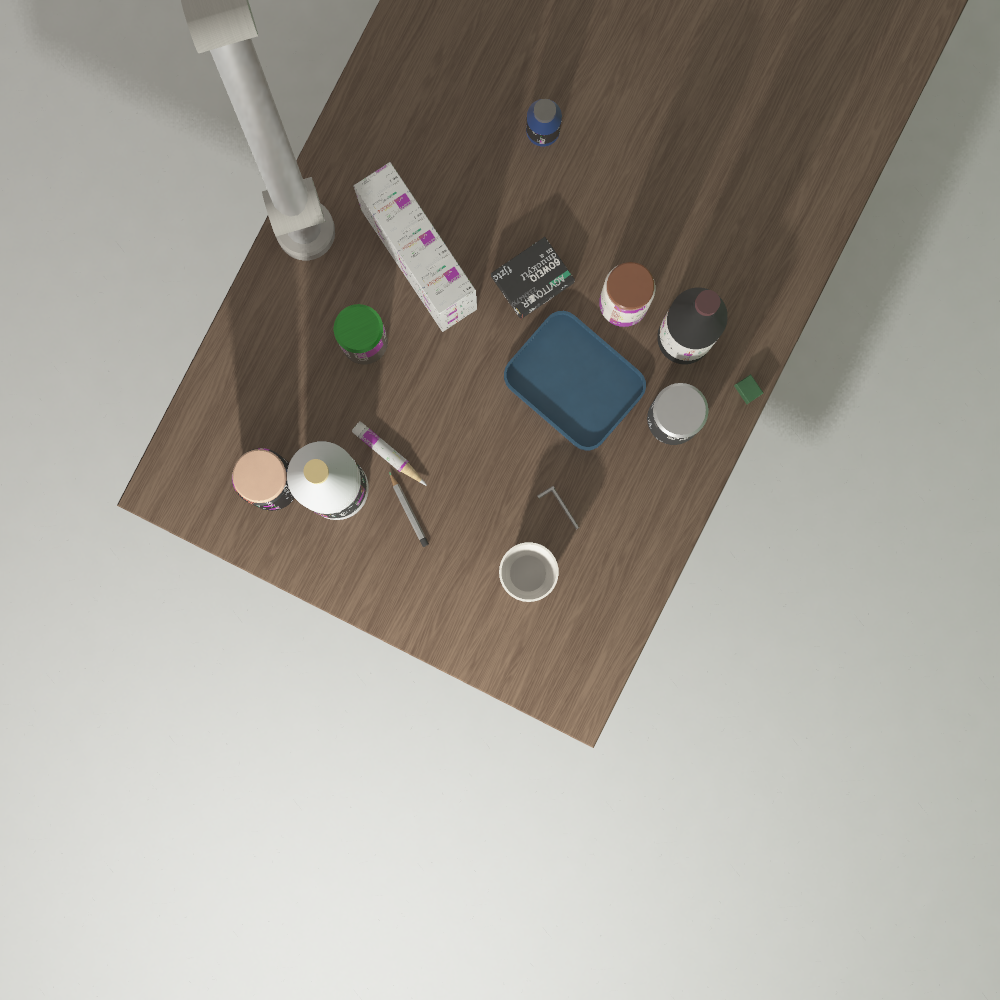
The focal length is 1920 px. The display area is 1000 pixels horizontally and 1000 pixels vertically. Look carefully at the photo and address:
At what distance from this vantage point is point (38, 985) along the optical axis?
3.21 meters

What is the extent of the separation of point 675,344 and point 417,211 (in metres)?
0.38

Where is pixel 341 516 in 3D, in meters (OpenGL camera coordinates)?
(-0.215, -0.022, -2.593)

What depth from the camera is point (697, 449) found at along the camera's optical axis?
266.2 centimetres

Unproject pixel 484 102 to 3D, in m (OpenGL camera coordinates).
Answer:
(-0.022, 0.559, -2.692)

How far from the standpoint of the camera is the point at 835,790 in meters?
3.23

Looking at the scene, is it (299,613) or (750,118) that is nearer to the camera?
(750,118)

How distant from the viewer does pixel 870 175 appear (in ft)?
8.81

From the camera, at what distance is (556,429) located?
265.8 cm

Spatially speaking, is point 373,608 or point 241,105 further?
point 373,608

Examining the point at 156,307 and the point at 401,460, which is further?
the point at 156,307

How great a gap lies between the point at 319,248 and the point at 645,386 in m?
0.49

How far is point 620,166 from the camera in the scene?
268.7 cm

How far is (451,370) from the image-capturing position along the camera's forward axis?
2668 mm

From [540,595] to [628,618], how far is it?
14.7 centimetres

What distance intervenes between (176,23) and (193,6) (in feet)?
4.36

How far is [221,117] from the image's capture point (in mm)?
3302

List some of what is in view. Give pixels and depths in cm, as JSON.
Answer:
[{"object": "bottle", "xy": [327, 480], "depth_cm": 237.0}, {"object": "pencil", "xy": [409, 511], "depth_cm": 264.7}]
